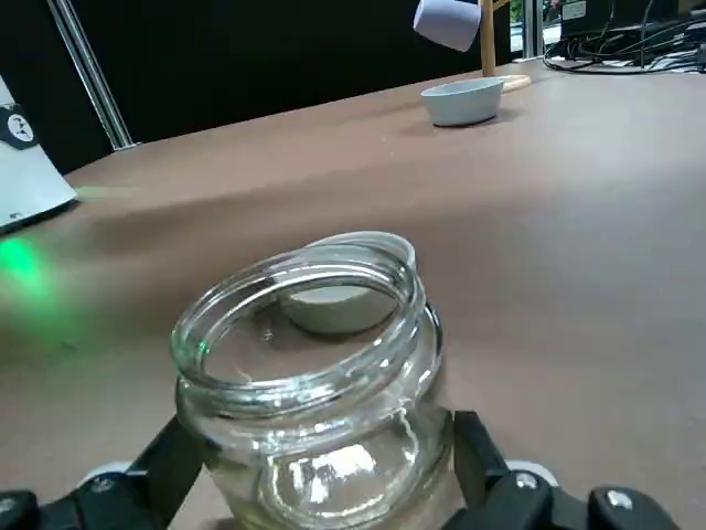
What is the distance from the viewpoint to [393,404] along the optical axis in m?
0.14

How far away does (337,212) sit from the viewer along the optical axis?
0.39 meters

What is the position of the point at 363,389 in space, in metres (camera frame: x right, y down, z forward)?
(0.003, 0.037, 0.130)

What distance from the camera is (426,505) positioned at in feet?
0.44

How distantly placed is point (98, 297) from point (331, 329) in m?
0.22

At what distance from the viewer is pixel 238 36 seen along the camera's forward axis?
3.593 feet

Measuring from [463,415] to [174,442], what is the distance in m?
0.09

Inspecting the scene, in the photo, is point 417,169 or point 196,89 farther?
point 196,89

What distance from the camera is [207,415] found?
0.427 ft

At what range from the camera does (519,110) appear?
616 millimetres

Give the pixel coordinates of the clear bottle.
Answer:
[313,388]

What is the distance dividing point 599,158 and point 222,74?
1040 millimetres

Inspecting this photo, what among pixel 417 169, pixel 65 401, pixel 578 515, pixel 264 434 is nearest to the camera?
pixel 578 515

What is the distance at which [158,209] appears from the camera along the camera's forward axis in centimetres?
53.6

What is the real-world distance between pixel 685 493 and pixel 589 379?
0.05 m

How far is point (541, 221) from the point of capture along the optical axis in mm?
293

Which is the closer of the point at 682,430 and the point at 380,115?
the point at 682,430

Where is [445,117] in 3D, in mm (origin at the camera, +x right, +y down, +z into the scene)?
(127, -209, 597)
